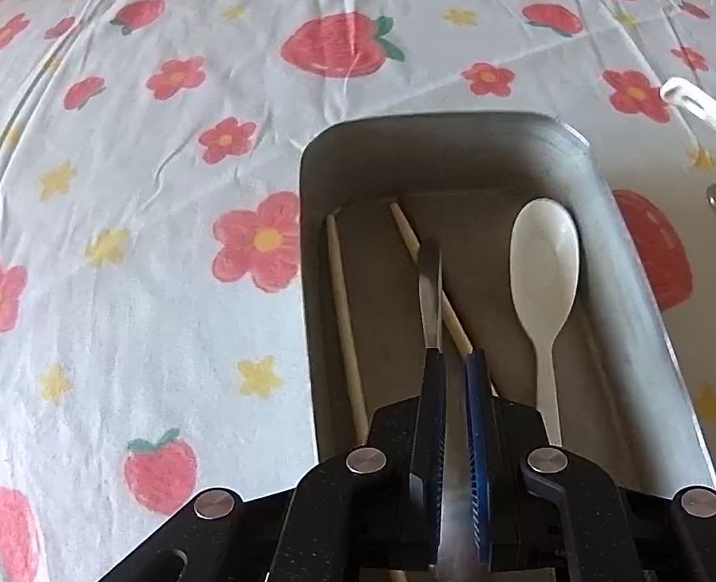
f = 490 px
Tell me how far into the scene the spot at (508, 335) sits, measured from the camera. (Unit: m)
0.204
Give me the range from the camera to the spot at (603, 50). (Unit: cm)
30.1
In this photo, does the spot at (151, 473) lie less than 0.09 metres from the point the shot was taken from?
No.
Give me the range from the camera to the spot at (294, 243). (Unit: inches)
9.1
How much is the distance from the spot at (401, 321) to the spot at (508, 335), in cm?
4.6
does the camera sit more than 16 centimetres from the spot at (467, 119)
Yes.
